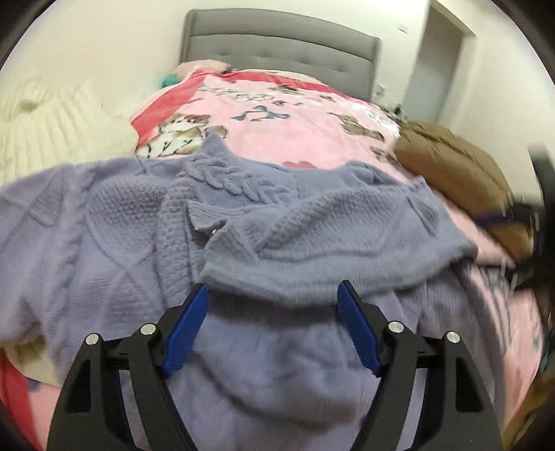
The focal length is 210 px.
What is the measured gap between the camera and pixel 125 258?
136 millimetres

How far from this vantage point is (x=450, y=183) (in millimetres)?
394

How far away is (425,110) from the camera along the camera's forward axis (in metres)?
2.109

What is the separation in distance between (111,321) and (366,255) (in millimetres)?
206

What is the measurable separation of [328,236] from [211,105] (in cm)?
62.1

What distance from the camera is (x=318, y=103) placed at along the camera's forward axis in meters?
0.806

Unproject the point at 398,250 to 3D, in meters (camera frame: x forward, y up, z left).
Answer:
(0.190, -0.017, -0.123)

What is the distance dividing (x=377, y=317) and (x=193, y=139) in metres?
0.436

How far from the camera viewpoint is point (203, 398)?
11.0 centimetres

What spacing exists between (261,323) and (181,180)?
6.11 inches

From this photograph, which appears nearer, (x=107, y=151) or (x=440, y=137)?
(x=107, y=151)

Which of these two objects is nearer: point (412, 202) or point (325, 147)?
point (412, 202)

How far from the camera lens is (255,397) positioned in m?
0.118

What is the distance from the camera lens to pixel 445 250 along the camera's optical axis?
0.653 ft

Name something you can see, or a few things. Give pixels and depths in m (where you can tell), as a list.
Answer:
- pink printed blanket (278, 128): 0.487 m
- lavender knit sweater (243, 222)
- grey headboard (278, 45)
- brown quilted duvet (454, 163)
- cream knit (52, 118)

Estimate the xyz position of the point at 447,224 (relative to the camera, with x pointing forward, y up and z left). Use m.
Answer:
(0.251, 0.014, -0.262)

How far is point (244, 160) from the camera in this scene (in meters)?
0.255

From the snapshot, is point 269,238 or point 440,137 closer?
point 269,238
